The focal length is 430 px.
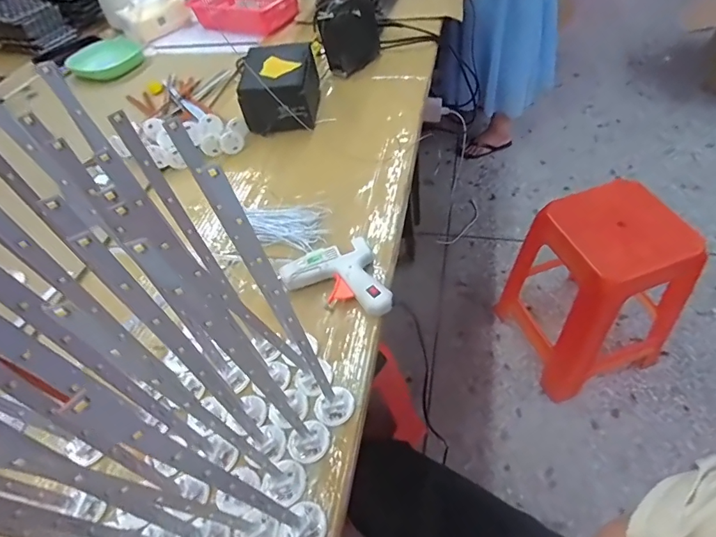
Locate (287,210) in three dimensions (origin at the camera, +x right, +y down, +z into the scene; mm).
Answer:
(-95, -81, 612)

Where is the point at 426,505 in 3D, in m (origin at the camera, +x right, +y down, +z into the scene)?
(0.097, 0.330, 0.592)

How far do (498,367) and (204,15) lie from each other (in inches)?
49.97

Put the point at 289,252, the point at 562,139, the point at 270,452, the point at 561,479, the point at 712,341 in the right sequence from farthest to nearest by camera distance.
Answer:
the point at 562,139
the point at 712,341
the point at 561,479
the point at 289,252
the point at 270,452

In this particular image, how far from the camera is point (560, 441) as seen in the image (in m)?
1.10

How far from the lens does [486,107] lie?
1778mm

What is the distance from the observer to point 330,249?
1.782 feet

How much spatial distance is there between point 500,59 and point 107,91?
4.405 ft

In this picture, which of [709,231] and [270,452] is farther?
[709,231]

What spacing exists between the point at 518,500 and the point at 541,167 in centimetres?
138.4

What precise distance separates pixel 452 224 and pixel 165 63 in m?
1.10

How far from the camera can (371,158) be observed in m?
0.74

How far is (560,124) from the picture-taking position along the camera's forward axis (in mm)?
2020

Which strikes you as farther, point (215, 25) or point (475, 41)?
point (475, 41)

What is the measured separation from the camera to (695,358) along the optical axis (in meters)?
1.19

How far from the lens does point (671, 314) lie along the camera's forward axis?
1004 millimetres

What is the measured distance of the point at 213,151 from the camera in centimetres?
75.1

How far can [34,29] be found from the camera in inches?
44.68

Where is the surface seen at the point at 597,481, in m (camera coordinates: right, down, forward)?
(0.603, 0.536, 1.030)

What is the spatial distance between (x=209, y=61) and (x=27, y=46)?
0.50 metres

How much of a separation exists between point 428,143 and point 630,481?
1460 mm

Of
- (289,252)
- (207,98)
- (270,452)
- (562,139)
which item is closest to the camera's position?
(270,452)
